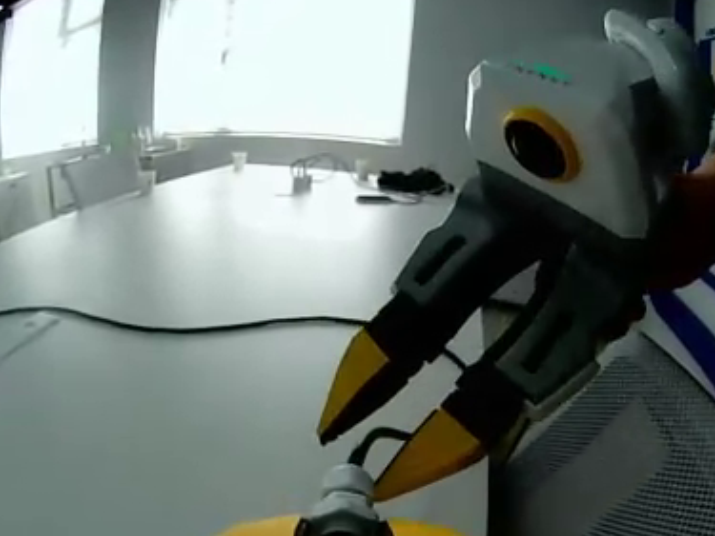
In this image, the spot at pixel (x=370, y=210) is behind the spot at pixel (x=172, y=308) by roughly 66.3 centimetres.
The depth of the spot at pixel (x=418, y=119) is 230.1 centimetres.
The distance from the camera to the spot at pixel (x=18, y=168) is 298.4 centimetres.
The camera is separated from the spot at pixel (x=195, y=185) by 142.3 centimetres.
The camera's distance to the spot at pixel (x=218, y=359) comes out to 41.8 centimetres.
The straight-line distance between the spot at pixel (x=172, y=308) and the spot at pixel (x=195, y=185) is 103.6 centimetres.
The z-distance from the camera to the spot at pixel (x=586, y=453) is 23.7 centimetres.
